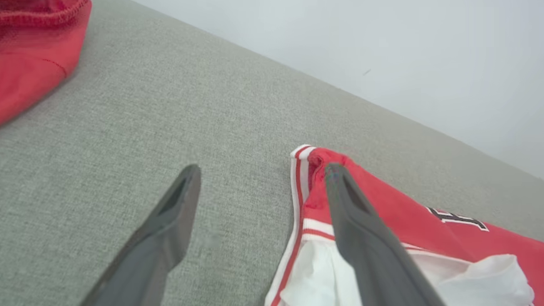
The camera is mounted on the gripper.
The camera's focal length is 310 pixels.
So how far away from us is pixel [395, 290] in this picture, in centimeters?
about 6.5 centimeters
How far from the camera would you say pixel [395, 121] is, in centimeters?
about 43.7 centimeters
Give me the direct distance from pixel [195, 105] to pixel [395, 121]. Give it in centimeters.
about 30.1 centimeters
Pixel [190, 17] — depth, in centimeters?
about 55.4 centimeters
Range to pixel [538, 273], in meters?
about 0.259 meters
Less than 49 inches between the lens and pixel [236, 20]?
yes
